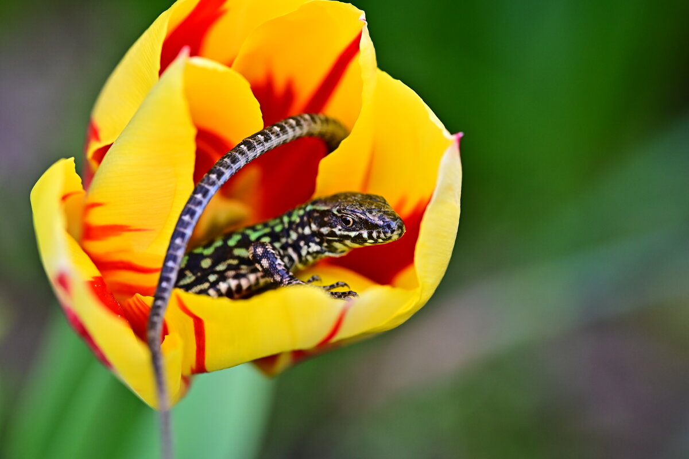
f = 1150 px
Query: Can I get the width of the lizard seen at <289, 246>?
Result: around 0.5in
